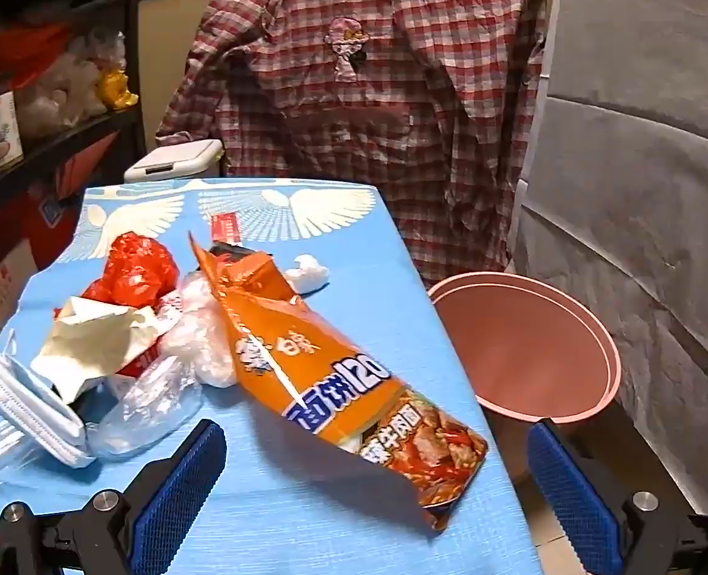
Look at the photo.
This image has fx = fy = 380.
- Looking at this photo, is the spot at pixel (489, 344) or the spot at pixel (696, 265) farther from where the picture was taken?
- The spot at pixel (489, 344)
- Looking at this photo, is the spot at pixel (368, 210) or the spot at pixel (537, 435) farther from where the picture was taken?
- The spot at pixel (368, 210)
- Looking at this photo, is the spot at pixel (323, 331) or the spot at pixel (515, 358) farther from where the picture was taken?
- The spot at pixel (515, 358)
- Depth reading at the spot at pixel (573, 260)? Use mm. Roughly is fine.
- 466 millimetres
